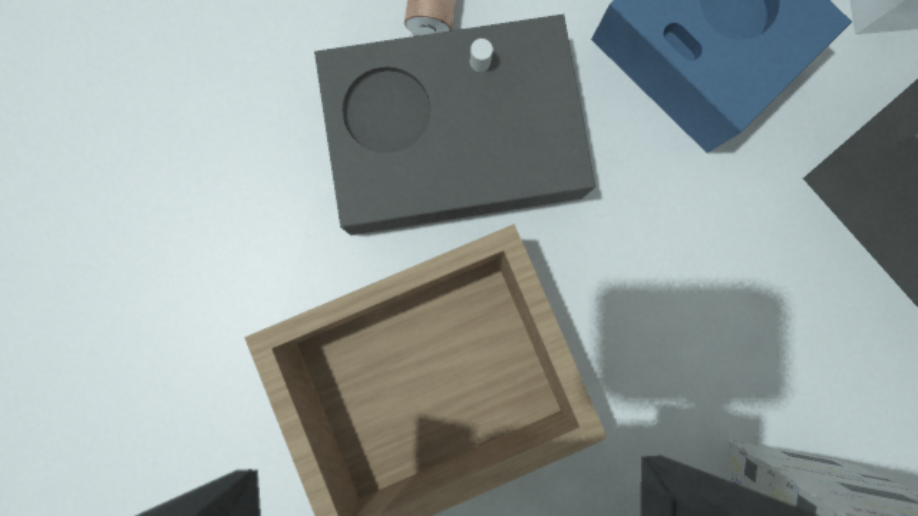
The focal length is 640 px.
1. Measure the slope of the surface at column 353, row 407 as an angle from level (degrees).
0 degrees
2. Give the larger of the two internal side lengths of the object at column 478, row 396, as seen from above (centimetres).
9.1 cm
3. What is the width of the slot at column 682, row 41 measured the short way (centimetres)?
0.9 cm
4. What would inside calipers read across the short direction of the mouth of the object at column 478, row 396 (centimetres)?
6.9 cm
